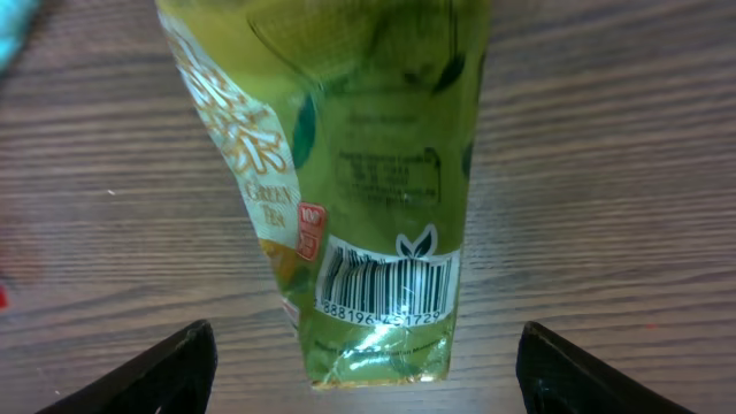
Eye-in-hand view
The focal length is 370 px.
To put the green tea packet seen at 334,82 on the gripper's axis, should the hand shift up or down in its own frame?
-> up
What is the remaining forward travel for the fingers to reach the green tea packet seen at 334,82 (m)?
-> 0.007 m
